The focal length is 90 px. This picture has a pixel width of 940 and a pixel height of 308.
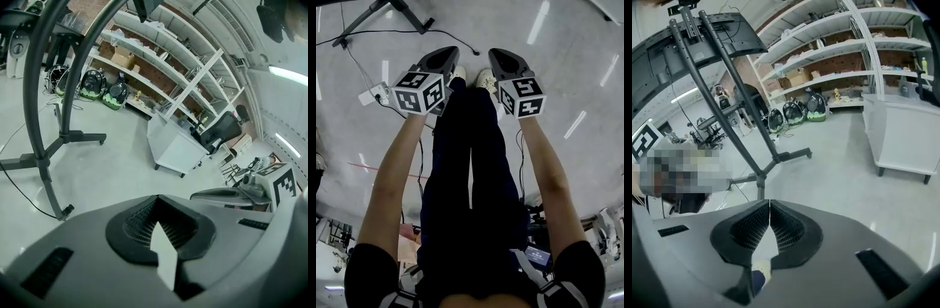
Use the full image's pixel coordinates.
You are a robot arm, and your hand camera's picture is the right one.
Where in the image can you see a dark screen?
[659, 54]

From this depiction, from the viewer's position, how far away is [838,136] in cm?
94.6

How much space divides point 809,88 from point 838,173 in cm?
133.6

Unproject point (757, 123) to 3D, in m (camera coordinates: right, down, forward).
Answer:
(-0.190, -0.212, 0.581)

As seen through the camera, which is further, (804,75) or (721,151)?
(721,151)

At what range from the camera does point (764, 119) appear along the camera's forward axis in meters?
1.524

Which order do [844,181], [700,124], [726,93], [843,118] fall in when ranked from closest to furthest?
[700,124]
[844,181]
[843,118]
[726,93]

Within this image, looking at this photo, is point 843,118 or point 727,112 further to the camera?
point 843,118

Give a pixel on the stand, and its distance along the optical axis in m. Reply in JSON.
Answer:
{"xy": [738, 102], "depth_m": 0.504}

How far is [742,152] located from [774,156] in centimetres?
27.8

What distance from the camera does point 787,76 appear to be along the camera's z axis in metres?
1.313

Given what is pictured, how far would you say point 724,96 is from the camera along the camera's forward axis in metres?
1.673

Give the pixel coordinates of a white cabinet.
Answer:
(909, 135)

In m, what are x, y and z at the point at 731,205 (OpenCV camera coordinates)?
(-0.446, 0.447, 0.636)

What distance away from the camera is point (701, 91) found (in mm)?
297

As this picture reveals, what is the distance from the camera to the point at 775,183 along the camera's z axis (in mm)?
713

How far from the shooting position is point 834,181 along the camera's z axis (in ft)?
1.874

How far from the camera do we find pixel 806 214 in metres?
0.072

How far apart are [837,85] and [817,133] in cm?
138.4

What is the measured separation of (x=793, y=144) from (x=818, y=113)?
65.7 centimetres
